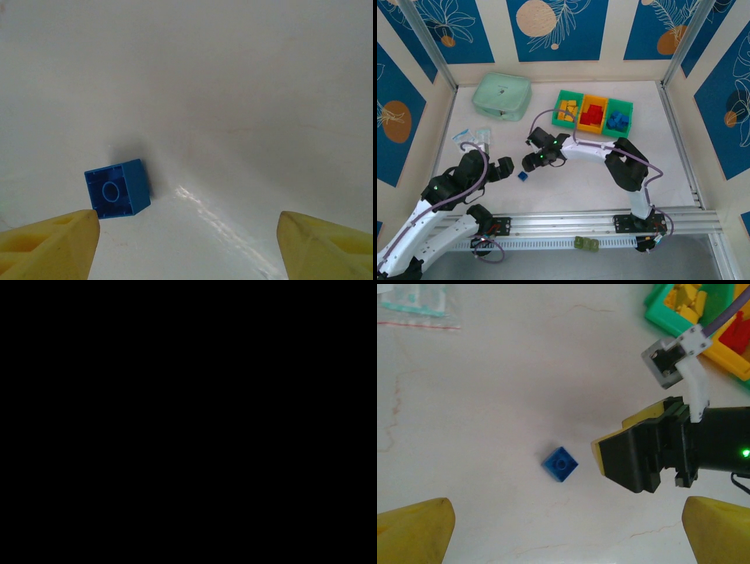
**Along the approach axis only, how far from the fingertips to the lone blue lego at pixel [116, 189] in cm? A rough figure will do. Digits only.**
5

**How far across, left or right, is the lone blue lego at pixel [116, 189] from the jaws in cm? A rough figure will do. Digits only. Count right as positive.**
-5

